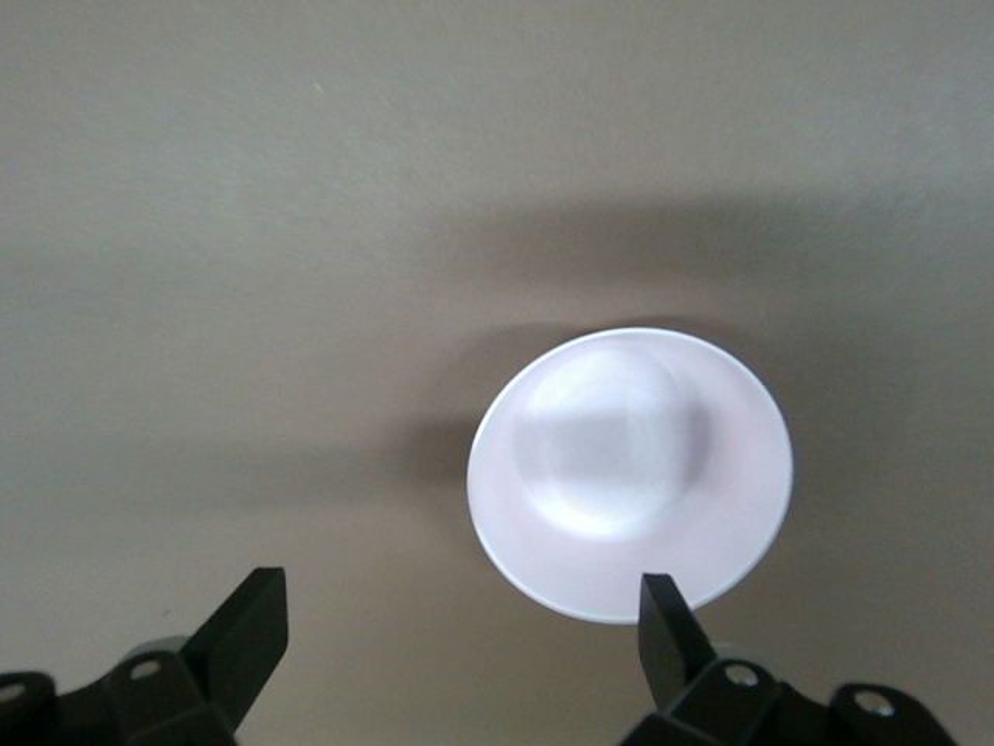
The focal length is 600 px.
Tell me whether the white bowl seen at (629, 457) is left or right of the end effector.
Easy: right.
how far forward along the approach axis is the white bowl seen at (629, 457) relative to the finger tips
100mm forward.
